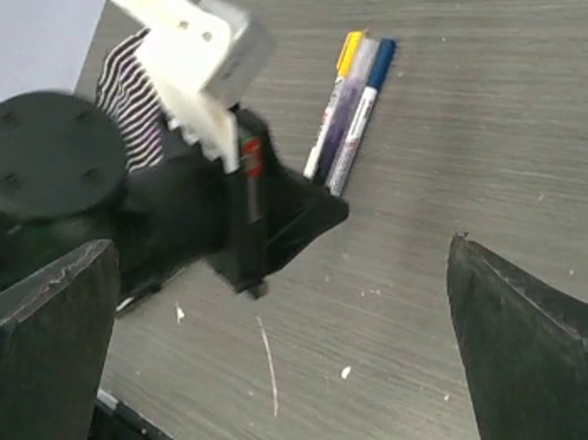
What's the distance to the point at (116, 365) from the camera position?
Looks like 0.65 m.
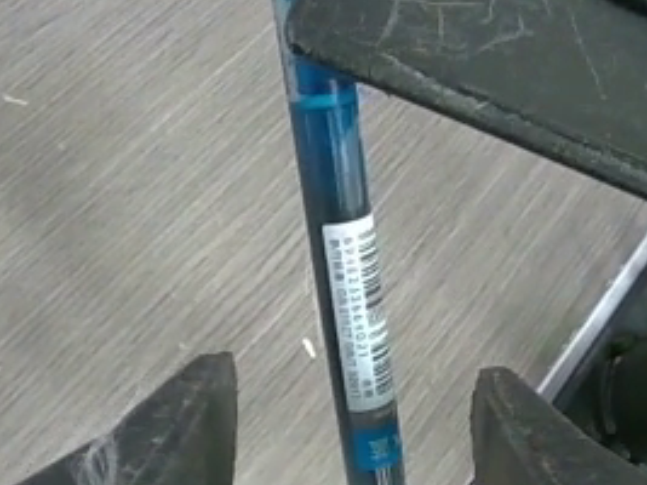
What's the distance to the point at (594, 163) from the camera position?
Looks like 0.12 m.
